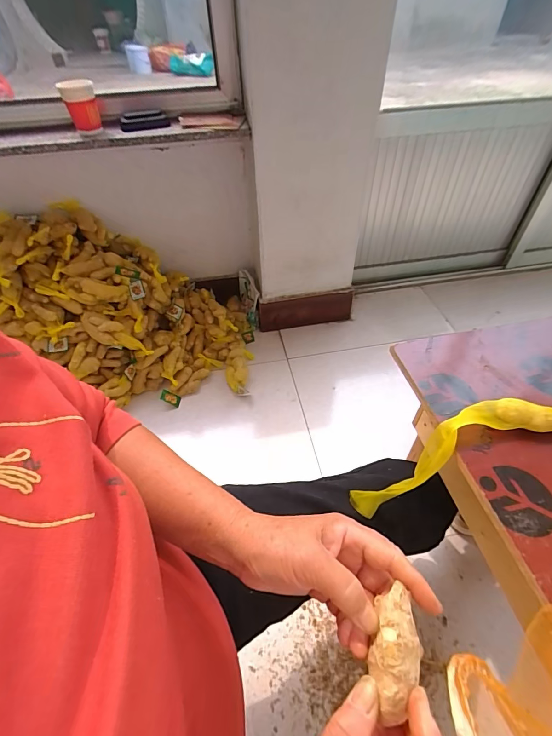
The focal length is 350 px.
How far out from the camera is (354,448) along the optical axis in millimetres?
930

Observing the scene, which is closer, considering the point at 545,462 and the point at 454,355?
the point at 545,462

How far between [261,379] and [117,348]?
1.380 feet

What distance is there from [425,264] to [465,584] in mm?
1135

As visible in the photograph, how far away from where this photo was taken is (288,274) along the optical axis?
1.092 metres

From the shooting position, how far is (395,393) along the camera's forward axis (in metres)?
1.054

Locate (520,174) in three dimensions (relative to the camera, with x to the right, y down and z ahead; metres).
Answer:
(0.892, -0.706, 1.269)

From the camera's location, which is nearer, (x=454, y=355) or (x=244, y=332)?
(x=454, y=355)

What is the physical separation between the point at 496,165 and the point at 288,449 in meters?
1.236

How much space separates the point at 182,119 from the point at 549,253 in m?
1.537

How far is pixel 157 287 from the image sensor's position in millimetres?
1008

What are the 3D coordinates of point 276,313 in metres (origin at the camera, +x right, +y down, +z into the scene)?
(0.002, -0.187, 1.196)

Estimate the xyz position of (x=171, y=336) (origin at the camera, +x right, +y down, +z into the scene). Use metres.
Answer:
(-0.310, -0.094, 1.038)

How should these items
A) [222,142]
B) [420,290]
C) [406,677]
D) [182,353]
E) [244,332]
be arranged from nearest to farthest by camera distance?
[406,677] → [222,142] → [182,353] → [244,332] → [420,290]

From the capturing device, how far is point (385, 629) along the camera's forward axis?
0.223 m

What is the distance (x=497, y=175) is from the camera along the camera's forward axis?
1.263 meters

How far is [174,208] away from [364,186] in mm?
650

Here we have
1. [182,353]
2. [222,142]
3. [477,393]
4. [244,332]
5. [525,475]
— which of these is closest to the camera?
[525,475]

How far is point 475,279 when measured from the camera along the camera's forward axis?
1461mm

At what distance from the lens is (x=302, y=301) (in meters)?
1.169

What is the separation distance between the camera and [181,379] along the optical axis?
103.6 cm

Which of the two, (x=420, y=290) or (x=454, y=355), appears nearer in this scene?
(x=454, y=355)

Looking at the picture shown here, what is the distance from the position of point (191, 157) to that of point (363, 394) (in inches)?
33.47
